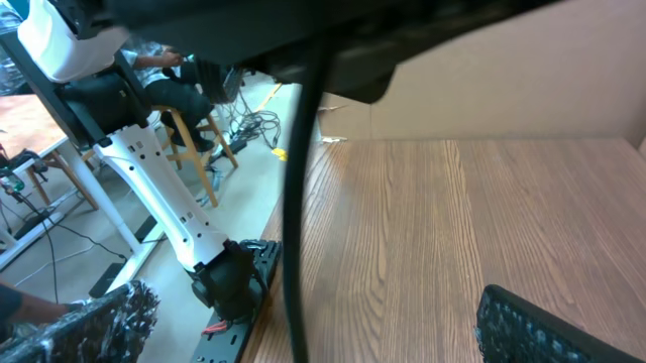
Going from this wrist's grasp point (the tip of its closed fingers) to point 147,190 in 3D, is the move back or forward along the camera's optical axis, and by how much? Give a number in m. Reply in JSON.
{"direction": "forward", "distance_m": 0.299}

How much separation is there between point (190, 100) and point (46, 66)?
5.247ft

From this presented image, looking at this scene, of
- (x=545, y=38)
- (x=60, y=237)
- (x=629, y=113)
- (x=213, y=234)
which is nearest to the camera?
(x=213, y=234)

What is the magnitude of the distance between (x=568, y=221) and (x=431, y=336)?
0.369 metres

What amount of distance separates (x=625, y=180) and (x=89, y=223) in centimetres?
260.9

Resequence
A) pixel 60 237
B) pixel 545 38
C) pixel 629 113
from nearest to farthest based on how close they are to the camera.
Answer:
pixel 545 38 < pixel 629 113 < pixel 60 237

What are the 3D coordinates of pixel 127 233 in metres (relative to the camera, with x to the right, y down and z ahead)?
(-1.036, 0.290, 1.752)

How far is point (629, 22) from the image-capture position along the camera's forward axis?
2.214 feet

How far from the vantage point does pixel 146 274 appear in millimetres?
1723

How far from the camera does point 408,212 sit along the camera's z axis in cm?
69.7

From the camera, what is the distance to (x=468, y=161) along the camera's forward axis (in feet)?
2.645

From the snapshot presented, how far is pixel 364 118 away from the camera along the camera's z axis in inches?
35.86

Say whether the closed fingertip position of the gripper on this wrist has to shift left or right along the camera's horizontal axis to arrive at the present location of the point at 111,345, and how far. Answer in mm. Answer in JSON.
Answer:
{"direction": "left", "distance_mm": 51}

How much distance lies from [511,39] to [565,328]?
84.7cm

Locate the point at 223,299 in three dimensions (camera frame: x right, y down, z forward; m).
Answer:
(-0.137, 0.171, 0.464)

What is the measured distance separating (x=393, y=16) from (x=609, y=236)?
0.742 metres

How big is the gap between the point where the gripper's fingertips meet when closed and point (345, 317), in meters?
0.474

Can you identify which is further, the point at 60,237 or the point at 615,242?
the point at 60,237

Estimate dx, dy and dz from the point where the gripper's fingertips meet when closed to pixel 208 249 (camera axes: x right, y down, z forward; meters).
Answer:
(-0.147, 0.058, 0.337)

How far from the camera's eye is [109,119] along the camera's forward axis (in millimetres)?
368

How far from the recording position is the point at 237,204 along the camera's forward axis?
7.015 feet

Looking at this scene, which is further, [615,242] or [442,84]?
[442,84]

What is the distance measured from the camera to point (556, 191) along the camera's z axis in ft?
2.251

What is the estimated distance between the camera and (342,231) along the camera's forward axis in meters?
0.678

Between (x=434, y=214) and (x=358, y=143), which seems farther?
(x=358, y=143)

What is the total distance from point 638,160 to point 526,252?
1.360ft

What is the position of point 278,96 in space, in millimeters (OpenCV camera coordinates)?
(-451, -900, 3528)
